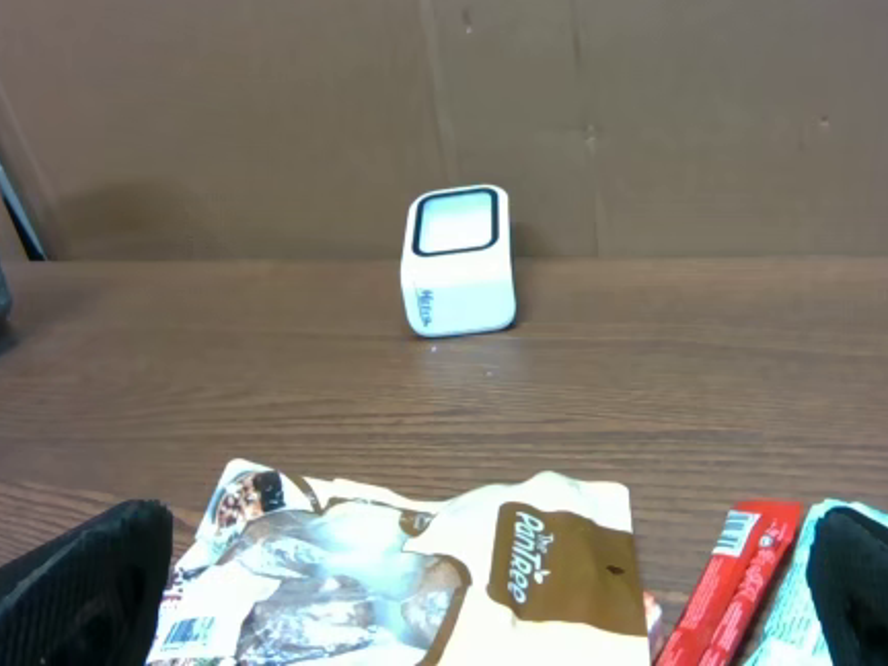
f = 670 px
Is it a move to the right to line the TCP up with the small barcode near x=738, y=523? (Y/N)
Y
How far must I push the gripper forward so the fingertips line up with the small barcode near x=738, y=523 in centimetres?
17.0
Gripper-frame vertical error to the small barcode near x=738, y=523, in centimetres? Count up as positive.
-15.9
